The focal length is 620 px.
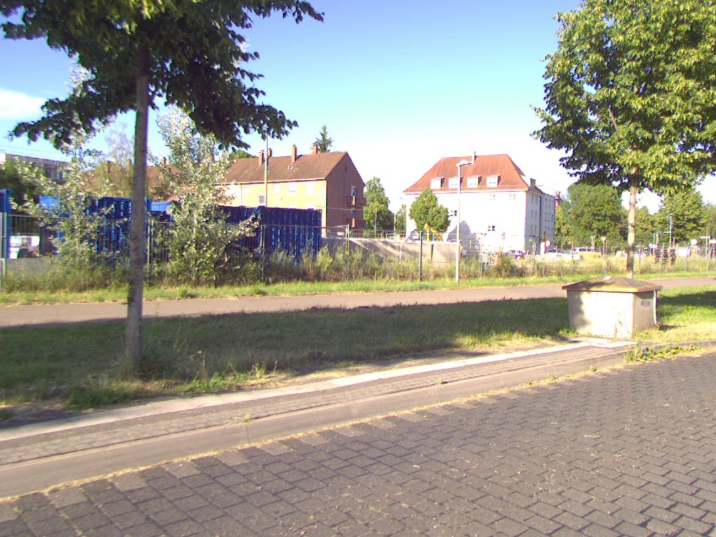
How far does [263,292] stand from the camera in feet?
56.6

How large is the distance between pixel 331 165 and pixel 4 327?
68.8 meters

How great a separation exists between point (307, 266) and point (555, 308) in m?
8.57

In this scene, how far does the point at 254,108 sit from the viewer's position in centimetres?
583

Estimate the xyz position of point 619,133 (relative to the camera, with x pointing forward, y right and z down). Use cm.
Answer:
(1199, 509, -254)

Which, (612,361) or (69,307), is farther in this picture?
(69,307)

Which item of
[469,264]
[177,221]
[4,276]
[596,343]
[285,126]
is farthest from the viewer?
[469,264]

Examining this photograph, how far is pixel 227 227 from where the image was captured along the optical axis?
1957 centimetres

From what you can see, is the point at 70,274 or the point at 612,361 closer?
the point at 612,361

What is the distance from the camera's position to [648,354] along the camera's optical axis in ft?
27.4

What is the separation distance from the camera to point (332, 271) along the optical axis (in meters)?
21.0

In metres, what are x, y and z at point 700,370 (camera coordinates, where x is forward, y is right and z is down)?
(7.61, 4.19, 1.20)

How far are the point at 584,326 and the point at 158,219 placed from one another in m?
12.4

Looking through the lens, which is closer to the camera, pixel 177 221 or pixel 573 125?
pixel 573 125

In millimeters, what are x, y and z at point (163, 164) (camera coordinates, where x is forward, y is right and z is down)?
(17852, -5588, -2875)

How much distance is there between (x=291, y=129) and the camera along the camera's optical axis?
583 cm

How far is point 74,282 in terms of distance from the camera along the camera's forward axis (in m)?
15.5

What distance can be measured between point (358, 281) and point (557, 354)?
13526mm

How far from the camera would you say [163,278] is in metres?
17.0

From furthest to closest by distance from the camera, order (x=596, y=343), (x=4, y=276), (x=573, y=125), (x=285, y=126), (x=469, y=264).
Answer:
(x=469, y=264)
(x=4, y=276)
(x=573, y=125)
(x=596, y=343)
(x=285, y=126)

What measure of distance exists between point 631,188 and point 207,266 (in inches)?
446

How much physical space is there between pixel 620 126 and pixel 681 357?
5099 mm

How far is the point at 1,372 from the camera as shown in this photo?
19.4ft
